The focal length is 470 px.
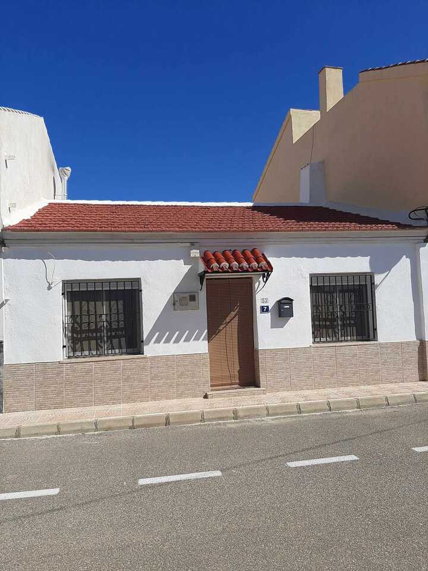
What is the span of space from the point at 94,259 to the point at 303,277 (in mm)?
4024

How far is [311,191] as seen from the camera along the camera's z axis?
14508mm

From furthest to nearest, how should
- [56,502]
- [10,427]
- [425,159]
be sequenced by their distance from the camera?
1. [425,159]
2. [10,427]
3. [56,502]

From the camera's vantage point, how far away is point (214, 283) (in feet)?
30.3

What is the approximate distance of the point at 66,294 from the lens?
855 centimetres

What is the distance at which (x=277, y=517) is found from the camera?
12.8 feet

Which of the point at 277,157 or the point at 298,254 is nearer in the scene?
the point at 298,254

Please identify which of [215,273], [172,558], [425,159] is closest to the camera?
[172,558]

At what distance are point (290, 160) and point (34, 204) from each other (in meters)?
9.80

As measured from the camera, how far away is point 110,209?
10562mm

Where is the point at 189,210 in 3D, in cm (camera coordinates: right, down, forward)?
(-56, -176, 1108)

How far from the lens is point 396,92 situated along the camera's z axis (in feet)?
37.3

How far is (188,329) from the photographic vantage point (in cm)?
880

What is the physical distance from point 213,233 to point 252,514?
231 inches

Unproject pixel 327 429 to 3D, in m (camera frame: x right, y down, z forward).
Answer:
(1.61, 2.04, 6.70)

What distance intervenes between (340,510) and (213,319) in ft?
17.9

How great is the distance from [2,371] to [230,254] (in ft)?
14.7

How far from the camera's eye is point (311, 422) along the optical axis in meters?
7.23

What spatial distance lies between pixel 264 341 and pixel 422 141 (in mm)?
5772

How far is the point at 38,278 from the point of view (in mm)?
8227

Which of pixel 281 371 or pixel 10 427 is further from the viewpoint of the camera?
pixel 281 371

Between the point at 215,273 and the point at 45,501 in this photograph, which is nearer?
the point at 45,501

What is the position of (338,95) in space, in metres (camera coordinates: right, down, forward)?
(4.08, -6.22, 15.48)
